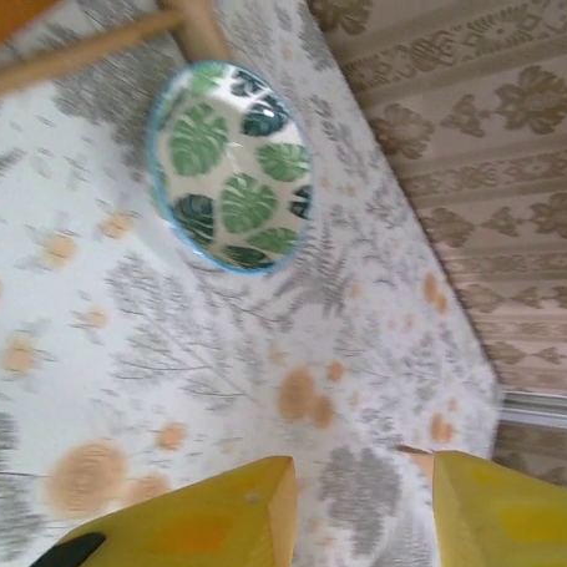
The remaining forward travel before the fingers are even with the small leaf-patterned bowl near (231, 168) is 27 cm.
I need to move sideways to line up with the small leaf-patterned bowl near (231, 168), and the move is 9 cm left.
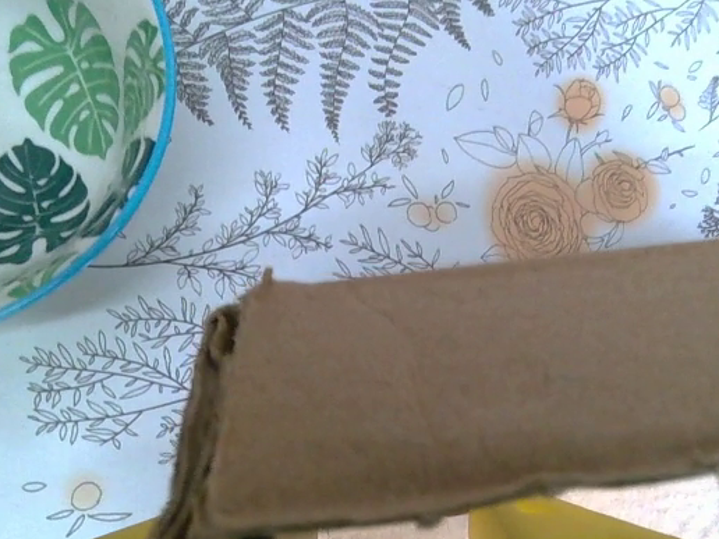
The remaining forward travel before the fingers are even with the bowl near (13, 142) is 9 cm.
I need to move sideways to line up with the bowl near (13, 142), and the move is 11 cm left.
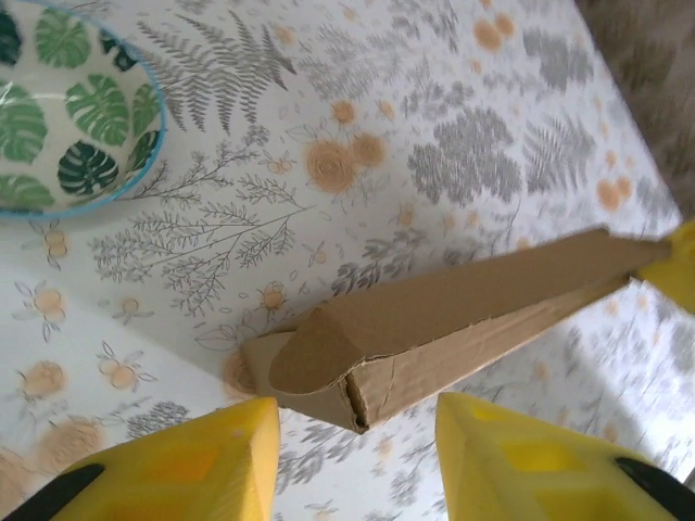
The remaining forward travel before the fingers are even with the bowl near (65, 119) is 20 cm.
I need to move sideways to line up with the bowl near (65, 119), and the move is 18 cm left.
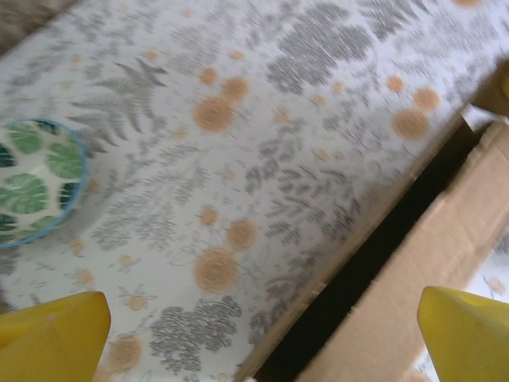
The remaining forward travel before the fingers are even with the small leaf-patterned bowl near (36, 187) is 22 cm.
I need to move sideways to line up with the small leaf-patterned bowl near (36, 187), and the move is 23 cm left.
